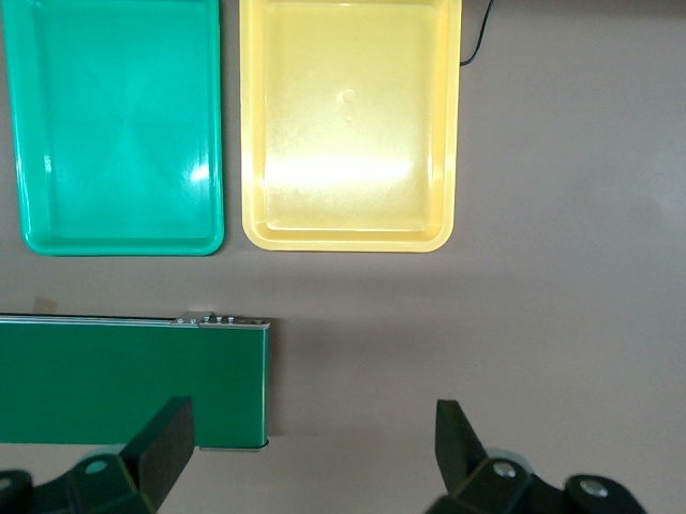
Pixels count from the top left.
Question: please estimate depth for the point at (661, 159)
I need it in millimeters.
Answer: 543 mm.

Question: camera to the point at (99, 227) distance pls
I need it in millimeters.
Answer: 537 mm.

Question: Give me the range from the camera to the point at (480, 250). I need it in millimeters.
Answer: 551 mm.

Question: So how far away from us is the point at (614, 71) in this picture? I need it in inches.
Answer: 20.9 in.

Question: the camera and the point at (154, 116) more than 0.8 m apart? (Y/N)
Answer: N.

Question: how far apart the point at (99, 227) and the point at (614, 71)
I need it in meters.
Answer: 0.699 m.

